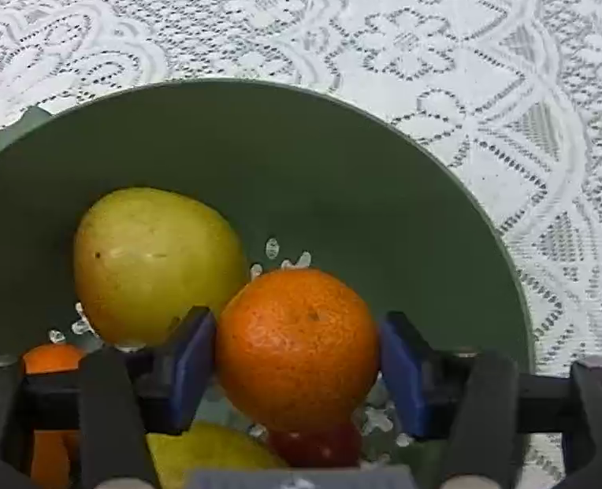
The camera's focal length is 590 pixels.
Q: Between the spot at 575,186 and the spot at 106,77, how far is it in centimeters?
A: 27 cm
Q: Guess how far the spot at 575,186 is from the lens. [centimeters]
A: 27 cm
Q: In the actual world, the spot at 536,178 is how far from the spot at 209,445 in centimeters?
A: 20 cm
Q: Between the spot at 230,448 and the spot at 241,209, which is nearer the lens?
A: the spot at 230,448
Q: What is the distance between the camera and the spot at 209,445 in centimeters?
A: 16 cm
